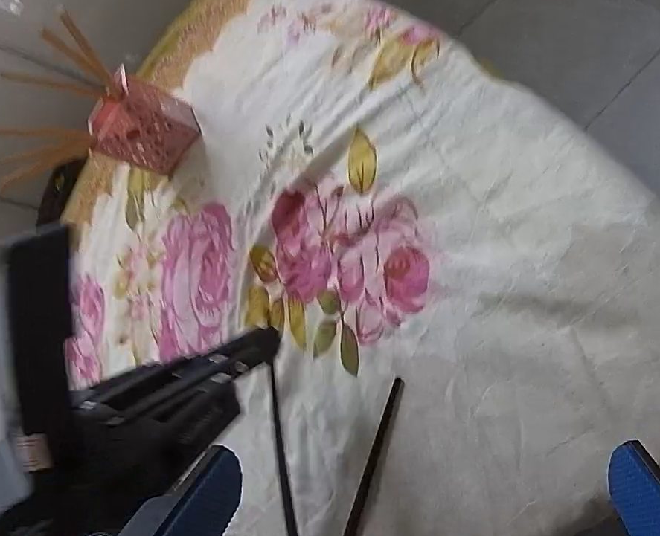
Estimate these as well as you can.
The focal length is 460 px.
quick q: the surface at (195, 1) under 38 cm from the cam?
Answer: No
quick q: the surface at (641, 356) under 7 cm from the cam?
Answer: No
quick q: the surface at (314, 301) under 52 cm from the cam?
Answer: Yes
quick q: the surface at (434, 363) under 50 cm from the cam?
Answer: Yes
quick q: the surface at (613, 86) under 24 cm from the cam?
Answer: No
quick q: the surface at (405, 275) under 10 cm from the cam?
Answer: No
For the log: distance between the surface at (405, 275) and the surface at (195, 1) in centimetres? Reply in plain English.
Answer: About 60.5 cm apart.
If you measured straight from the surface at (641, 356) to the surface at (434, 363) with a ruler, what would you get in centimetres? Reply in plain English.
Answer: roughly 10.7 cm
